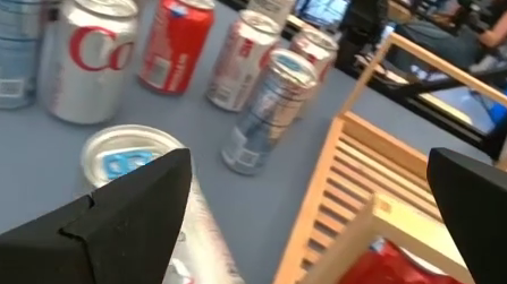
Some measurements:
Operator: Were the two exactly the same model, which would appear bigger in this gripper's view, the red can at column 185, row 10 or the blue-topped can at column 127, row 146?
Robot: the blue-topped can
Operator: Suppose the blue-topped can at column 127, row 146 leans over sideways onto the silver cola can at column 253, row 36. Which side of the blue-topped can at column 127, row 146 should be propped, left or right, camera's view?
Robot: right
Operator: If the image is cropped to the columns between its left edge and the red can at column 185, row 10's center, is the slim blue-and-silver can at column 288, row 80's center inside the crop?
Robot: no
Operator: When a scanner sweeps this picture from top to bottom, does it reach the slim blue-and-silver can at column 288, row 80 later than the silver cola can at column 253, row 36?
Robot: yes
Operator: With y measured upward from the image's bottom edge, which of the red can at column 185, row 10 or the blue-topped can at column 127, row 146 comes first when sorting by y descending?
Robot: the red can
Operator: Suppose a radar at the camera lens pinged once. Would the echo off the blue-topped can at column 127, row 146 arrive after the echo off the red can at column 185, row 10?
Robot: no
